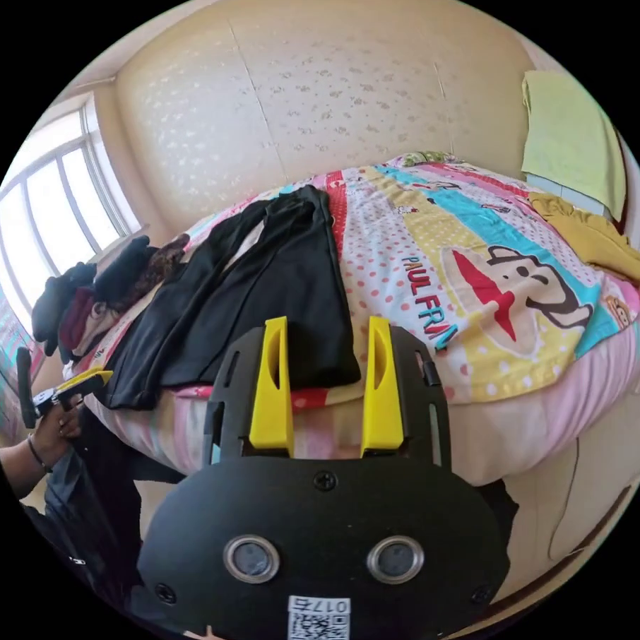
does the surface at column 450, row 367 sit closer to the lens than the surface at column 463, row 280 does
yes
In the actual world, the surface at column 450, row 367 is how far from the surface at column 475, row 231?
310mm
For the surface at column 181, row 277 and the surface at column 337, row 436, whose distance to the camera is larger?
the surface at column 181, row 277
